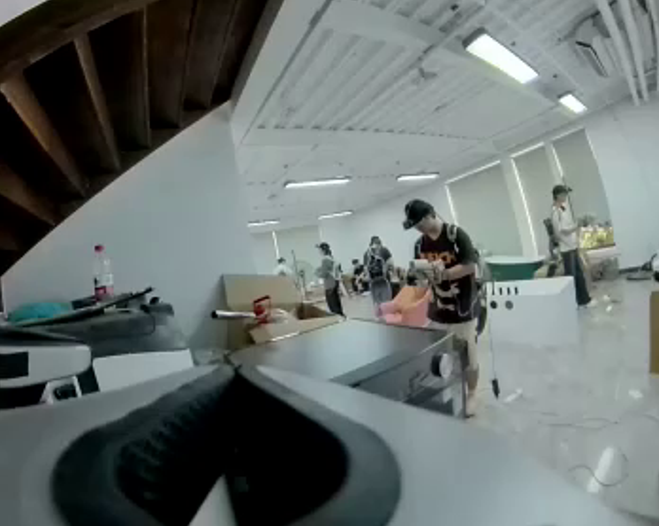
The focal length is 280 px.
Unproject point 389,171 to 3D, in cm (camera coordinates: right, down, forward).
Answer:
(119.2, -171.5, 547.1)

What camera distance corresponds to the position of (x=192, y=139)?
1822 millimetres

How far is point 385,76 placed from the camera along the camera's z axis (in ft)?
7.903

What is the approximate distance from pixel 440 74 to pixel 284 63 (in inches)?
71.80

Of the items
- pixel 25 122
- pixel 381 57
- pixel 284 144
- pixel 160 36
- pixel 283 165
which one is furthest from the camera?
pixel 283 165

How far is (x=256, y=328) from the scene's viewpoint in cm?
136.7

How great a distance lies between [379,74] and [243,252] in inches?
79.35

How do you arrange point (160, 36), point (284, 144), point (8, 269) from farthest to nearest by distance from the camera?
point (284, 144), point (8, 269), point (160, 36)

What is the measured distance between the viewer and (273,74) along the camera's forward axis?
1.646 metres

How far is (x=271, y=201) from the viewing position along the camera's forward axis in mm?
5088

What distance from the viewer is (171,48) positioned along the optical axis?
0.975 meters

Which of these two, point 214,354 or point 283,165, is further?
point 283,165

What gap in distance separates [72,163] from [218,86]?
1254mm

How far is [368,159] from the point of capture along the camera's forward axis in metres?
4.736

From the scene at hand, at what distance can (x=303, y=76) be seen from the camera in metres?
2.118

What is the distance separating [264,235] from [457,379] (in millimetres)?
5300

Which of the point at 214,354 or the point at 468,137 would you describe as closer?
the point at 214,354

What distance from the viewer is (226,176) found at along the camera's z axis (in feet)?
6.587

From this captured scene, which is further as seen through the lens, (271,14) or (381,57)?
(381,57)

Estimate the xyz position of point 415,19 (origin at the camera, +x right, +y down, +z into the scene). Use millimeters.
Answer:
(764, -1717, 1733)

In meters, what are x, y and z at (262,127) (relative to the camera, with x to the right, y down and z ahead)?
(-0.664, -1.458, 2.801)

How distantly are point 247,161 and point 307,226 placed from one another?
8.913 ft

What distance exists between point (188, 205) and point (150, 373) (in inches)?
61.17
